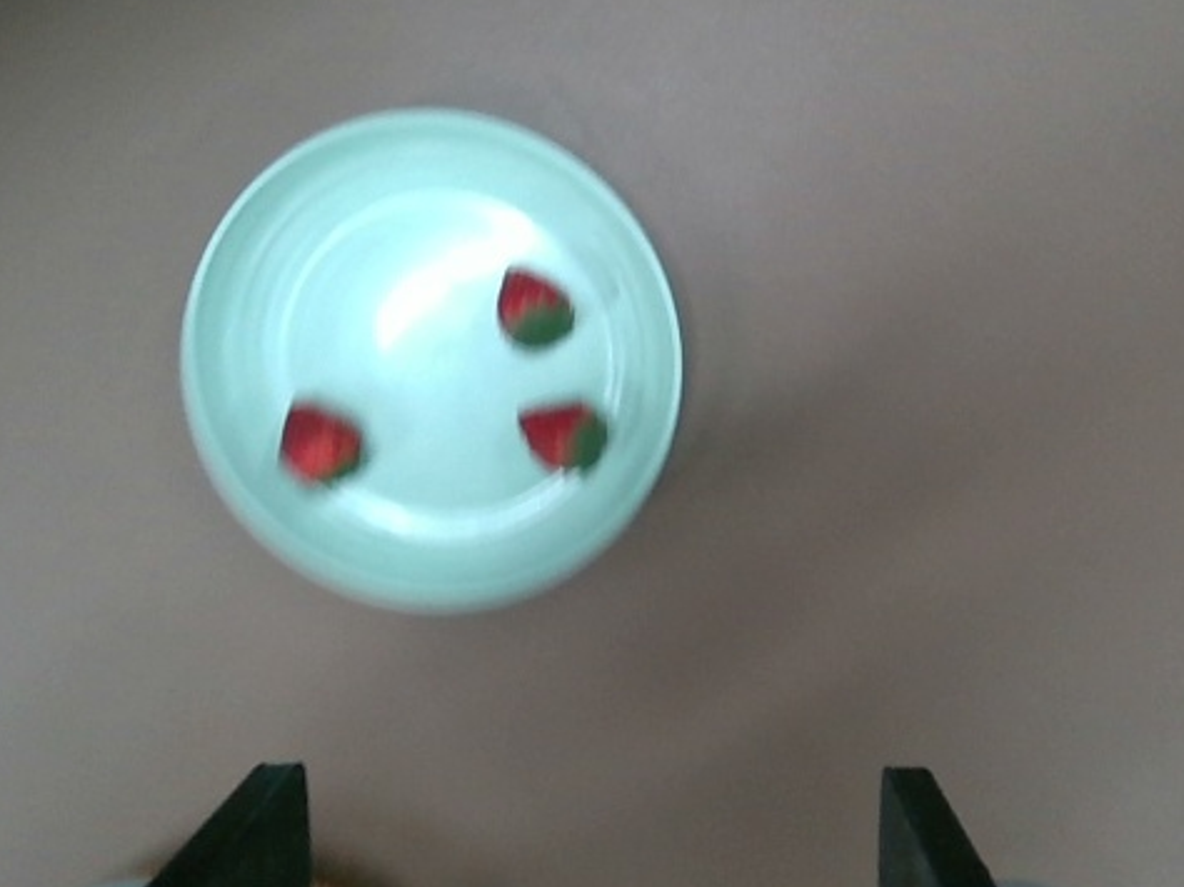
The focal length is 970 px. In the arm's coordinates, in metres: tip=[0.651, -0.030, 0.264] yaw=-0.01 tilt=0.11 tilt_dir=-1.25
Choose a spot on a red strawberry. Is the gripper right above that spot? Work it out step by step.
Red strawberry: at (565, 436)
Going straight down, the gripper lands at: (614, 454)
Gap right in the image ≈ -0.019 m
Gap up in the image ≈ 0.012 m
Image right, in the arm's axes = (cos(yaw), sin(yaw)) = (cos(-0.01), sin(-0.01)) = (1.000, -0.010)
Image up, in the arm's axes = (-sin(yaw), cos(yaw)) = (0.010, 1.000)
Move = gap right * image right + gap up * image up = -0.019 * (1.000, -0.010) + 0.012 * (0.010, 1.000) = (-0.019, 0.012) m
Target = tip + move = (0.651, -0.030) + (-0.019, 0.012) = (0.632, -0.018) m
Distance to move = sqrt((-0.019)^2 + 0.012^2) = 0.022 m
Lined up (within 0.02 m)? 0.022 >= 0.02, so no
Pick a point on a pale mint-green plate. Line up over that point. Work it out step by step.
Pale mint-green plate: at (348, 278)
Going straight down, the gripper lands at: (614, 454)
Gap right in the image ≈ -0.107 m
Gap up in the image ≈ 0.077 m
Image right, in the arm's axes = (cos(yaw), sin(yaw)) = (cos(-0.01), sin(-0.01)) = (1.000, -0.010)
Image up, in the arm's axes = (-sin(yaw), cos(yaw)) = (0.010, 1.000)
Move = gap right * image right + gap up * image up = -0.107 * (1.000, -0.010) + 0.077 * (0.010, 1.000) = (-0.106, 0.078) m
Target = tip + move = (0.651, -0.030) + (-0.106, 0.078) = (0.545, 0.048) m
Distance to move = sqrt((-0.106)^2 + 0.078^2) = 0.132 m
Lined up before the move (within 0.02 m)? 0.132 >= 0.02, so no
